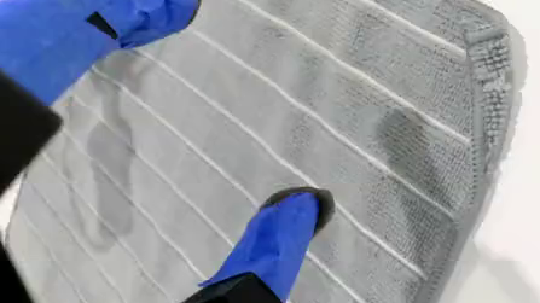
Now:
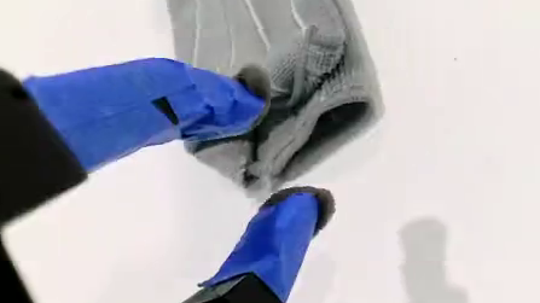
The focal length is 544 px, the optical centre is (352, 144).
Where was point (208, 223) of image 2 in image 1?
out of view
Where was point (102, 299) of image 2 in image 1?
out of view
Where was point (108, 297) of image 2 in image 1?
out of view
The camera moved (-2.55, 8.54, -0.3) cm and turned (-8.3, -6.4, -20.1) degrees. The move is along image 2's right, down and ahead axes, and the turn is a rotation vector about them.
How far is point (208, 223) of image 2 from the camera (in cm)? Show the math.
Same point in image 1: out of view, so can't triangulate
Estimated depth ≈ 29.6 cm
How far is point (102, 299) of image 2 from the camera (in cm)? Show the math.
Same point in image 1: out of view, so can't triangulate
Estimated depth ≈ 36.2 cm
